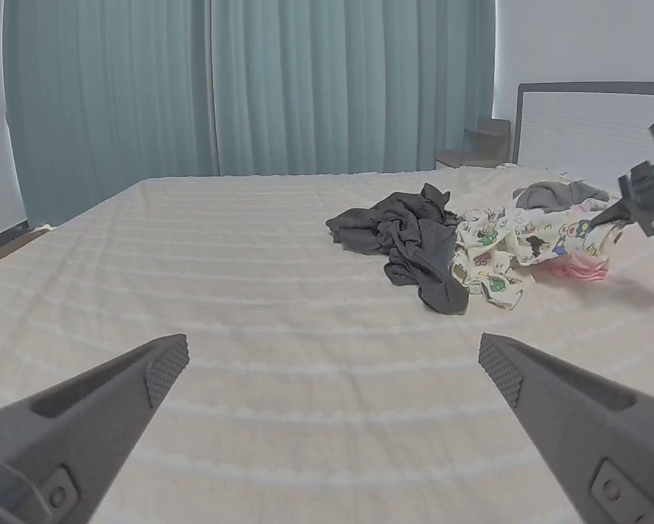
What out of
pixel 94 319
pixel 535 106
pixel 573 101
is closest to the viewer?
pixel 94 319

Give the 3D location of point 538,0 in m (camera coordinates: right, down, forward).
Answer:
(1.036, -1.175, 0.949)

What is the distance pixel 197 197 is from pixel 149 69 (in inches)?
38.54

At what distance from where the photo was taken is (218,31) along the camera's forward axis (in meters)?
1.322

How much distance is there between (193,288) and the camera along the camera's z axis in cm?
60.6

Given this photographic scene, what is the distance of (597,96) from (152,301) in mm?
1523

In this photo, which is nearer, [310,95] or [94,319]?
[94,319]

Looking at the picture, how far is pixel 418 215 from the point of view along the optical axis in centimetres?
69.5

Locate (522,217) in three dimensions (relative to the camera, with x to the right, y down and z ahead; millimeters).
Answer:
(420, -77, 600)

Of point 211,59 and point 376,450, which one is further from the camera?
point 211,59

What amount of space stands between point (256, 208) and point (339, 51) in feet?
3.448

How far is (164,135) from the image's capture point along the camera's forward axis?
5.204 ft

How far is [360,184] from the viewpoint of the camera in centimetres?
127.3

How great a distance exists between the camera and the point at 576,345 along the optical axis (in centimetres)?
41.0

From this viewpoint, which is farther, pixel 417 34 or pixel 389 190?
pixel 417 34

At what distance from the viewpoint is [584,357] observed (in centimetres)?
38.7

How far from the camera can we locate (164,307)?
0.546 metres

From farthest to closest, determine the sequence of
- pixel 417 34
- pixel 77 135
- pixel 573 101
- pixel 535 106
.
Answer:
pixel 77 135, pixel 417 34, pixel 535 106, pixel 573 101

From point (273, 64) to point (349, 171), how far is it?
0.742 meters

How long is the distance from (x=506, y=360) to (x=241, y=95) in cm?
177.0

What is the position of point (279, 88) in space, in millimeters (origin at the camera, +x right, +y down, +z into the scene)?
(-264, -920, 1499)

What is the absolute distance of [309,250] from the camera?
29.62 inches

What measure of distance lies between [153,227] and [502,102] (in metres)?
1.852
